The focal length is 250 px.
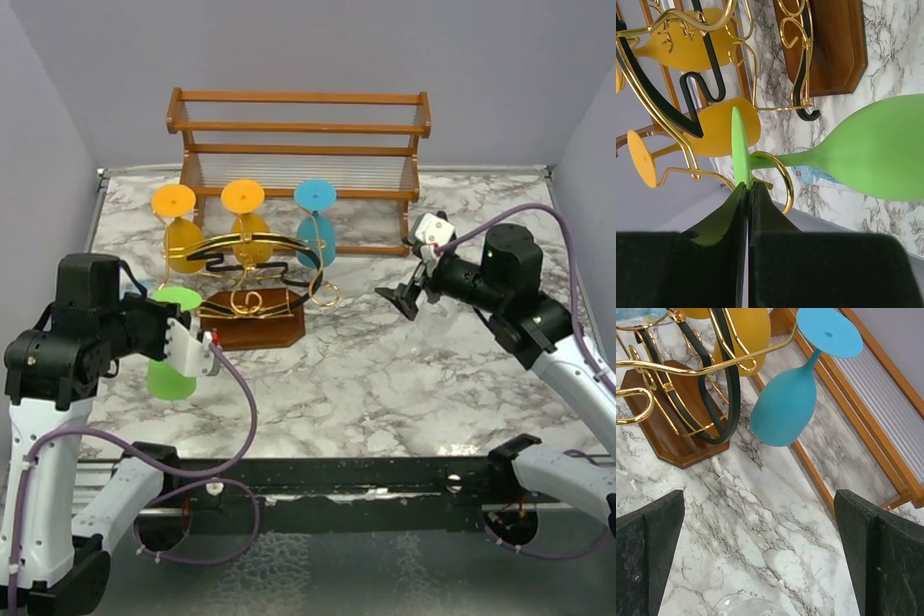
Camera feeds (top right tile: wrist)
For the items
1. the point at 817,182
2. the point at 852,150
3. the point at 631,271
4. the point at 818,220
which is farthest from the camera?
the point at 818,220

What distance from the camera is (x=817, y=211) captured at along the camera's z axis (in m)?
0.551

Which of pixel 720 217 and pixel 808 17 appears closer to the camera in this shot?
pixel 720 217

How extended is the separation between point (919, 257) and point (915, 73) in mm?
305

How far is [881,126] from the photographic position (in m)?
0.149

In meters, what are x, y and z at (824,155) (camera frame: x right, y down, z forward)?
(0.034, 0.001, 0.161)

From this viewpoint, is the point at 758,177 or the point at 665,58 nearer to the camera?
the point at 665,58

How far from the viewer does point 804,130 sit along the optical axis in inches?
18.92

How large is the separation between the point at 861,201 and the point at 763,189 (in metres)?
0.376

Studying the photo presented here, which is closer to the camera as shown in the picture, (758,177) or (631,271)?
(631,271)

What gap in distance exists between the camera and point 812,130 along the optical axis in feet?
1.533

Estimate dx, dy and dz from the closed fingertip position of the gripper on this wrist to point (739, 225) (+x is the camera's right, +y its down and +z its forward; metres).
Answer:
(0.001, 0.004, -0.065)

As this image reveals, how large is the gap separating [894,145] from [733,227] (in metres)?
0.106

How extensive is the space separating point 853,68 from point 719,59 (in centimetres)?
19.4

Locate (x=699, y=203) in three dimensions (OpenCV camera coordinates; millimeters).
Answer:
(-225, 159, 795)

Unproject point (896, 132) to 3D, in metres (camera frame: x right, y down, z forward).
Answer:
(0.072, -0.012, 0.145)

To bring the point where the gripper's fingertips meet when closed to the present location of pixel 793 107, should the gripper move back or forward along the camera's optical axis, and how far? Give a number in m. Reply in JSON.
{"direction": "forward", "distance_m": 0.203}

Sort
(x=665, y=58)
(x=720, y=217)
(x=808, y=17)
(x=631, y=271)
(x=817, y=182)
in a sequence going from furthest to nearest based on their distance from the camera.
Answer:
(x=817, y=182) → (x=808, y=17) → (x=665, y=58) → (x=720, y=217) → (x=631, y=271)

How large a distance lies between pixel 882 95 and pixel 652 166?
31.5 cm

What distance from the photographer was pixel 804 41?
361 mm

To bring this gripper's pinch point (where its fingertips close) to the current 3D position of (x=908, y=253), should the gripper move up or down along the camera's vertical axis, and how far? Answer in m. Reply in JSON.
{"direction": "down", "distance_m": 0.152}

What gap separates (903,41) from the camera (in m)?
0.313

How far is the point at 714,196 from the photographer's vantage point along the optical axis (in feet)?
2.679

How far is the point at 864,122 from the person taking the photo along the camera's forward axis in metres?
0.155

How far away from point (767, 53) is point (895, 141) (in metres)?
0.375

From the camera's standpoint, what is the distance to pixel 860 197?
0.457 meters

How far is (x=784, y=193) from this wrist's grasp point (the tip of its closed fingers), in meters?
0.465
